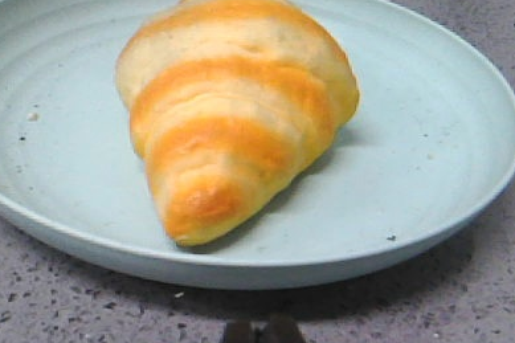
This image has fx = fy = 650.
Does a 0.2 m opening suffice to grasp the bread across its width? Reply YES or NO.
Answer:
YES
Say which is more distant from the camera: the plate or the bread.
Answer:
plate
